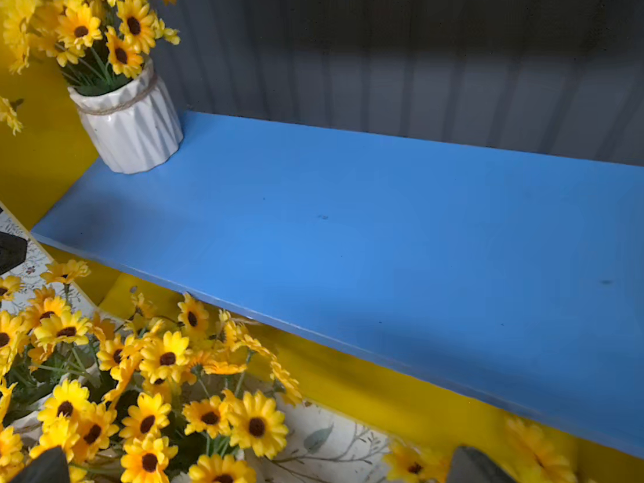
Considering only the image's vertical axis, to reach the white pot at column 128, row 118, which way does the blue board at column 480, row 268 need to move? Up.
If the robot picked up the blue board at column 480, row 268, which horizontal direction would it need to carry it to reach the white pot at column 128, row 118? Left.
